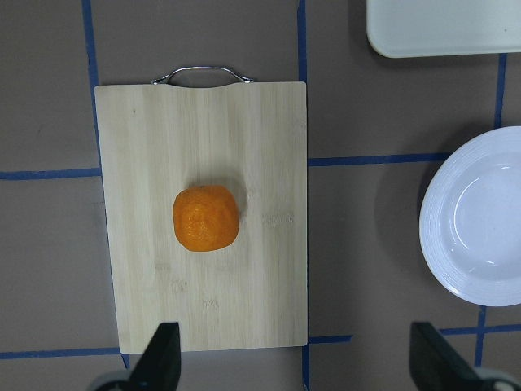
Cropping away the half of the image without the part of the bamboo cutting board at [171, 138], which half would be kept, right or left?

Left.

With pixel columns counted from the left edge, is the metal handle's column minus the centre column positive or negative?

Negative.

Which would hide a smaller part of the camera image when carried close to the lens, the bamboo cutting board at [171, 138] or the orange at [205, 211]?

The orange.

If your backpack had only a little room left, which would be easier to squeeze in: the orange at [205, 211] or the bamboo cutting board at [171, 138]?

The orange.

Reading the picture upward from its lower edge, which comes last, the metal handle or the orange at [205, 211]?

The metal handle.

